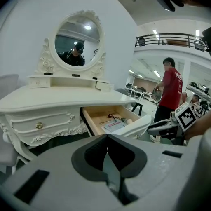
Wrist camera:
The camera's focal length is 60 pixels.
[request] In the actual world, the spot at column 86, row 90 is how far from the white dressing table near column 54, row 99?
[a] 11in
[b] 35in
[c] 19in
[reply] [a] 11in
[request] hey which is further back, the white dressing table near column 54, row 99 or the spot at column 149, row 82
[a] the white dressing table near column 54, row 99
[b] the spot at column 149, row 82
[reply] [b] the spot at column 149, row 82
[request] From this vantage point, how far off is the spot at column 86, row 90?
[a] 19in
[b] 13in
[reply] [a] 19in
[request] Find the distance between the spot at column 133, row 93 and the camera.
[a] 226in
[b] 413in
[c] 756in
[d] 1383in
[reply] [a] 226in
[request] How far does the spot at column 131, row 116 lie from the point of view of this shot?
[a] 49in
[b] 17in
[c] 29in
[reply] [b] 17in
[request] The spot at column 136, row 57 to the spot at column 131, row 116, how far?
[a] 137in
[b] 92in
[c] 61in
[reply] [a] 137in
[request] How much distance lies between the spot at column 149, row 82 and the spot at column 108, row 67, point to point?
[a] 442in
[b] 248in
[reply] [b] 248in
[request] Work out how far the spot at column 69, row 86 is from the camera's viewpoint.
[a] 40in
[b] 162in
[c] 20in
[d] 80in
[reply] [c] 20in
